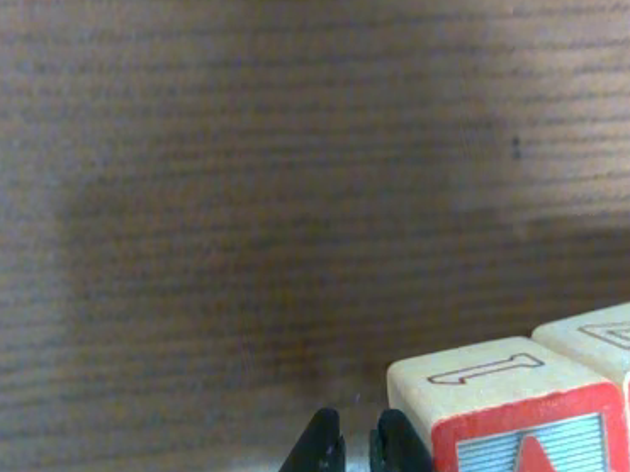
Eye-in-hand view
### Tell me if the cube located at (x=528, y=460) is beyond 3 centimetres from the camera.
yep

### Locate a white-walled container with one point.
can't see any white-walled container

